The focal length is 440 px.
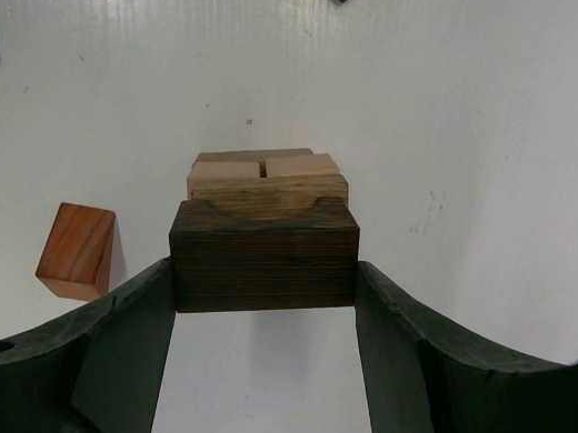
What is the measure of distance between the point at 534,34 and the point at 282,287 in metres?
0.189

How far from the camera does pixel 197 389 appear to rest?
0.931 ft

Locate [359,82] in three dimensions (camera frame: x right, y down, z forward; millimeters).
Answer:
(36, -69, 224)

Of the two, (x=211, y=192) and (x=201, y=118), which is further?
(x=201, y=118)

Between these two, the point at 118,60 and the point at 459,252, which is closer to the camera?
the point at 118,60

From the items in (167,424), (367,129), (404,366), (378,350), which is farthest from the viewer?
(167,424)

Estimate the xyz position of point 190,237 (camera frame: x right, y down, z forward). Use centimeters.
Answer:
(-3.0, 0.6, 13.4)

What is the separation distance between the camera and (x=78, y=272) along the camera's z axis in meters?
0.221

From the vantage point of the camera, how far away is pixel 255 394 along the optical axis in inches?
11.35

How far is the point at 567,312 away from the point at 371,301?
232 millimetres

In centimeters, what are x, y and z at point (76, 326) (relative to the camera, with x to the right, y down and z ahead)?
(-4.3, 2.2, 8.6)

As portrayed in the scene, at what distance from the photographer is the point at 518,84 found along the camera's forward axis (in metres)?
0.230

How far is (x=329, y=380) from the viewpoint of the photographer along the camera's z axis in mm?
288

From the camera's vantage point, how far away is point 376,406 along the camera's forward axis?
112 mm

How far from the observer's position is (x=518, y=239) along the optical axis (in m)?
0.262

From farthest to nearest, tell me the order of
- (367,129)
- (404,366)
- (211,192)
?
(367,129)
(211,192)
(404,366)

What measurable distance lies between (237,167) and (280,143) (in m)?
0.046

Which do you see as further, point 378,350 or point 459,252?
point 459,252

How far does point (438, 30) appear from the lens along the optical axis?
0.218m

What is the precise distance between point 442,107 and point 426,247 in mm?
81

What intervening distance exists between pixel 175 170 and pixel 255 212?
0.093 m

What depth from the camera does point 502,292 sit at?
0.274 metres

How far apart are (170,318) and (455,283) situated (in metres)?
0.193
